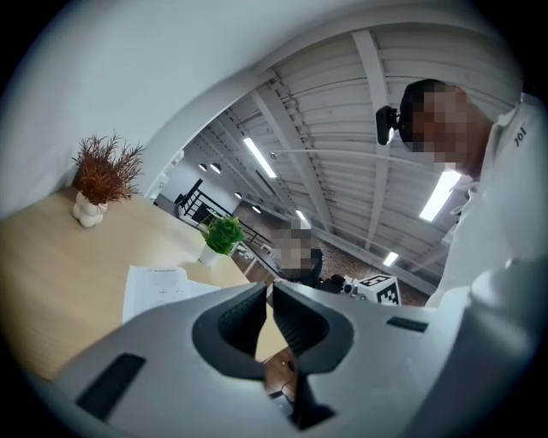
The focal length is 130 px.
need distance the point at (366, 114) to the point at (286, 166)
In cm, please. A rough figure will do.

~236cm

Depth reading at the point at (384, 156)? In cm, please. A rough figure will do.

~118cm

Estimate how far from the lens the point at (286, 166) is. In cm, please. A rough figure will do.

~339cm

